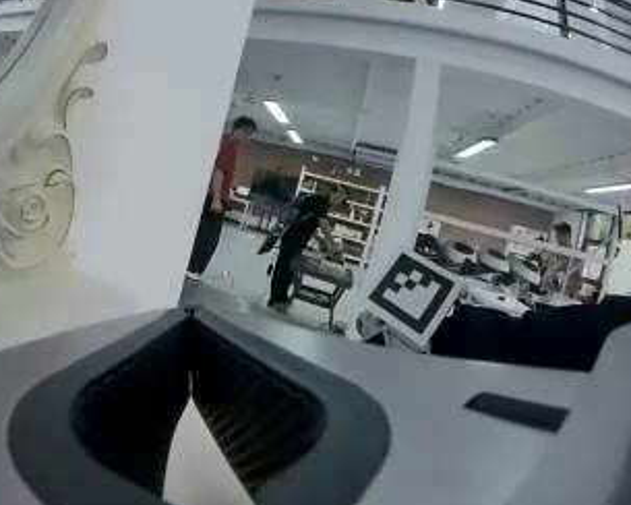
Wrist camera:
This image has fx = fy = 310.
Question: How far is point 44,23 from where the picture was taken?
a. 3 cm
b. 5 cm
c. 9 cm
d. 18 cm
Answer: d. 18 cm

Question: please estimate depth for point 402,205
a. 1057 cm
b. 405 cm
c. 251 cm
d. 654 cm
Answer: c. 251 cm

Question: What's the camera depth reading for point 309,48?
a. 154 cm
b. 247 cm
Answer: b. 247 cm

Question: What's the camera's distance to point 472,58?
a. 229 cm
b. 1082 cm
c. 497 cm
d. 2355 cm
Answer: a. 229 cm

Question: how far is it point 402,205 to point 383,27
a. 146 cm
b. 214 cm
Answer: a. 146 cm

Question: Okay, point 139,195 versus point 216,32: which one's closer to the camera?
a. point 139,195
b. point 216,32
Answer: a. point 139,195

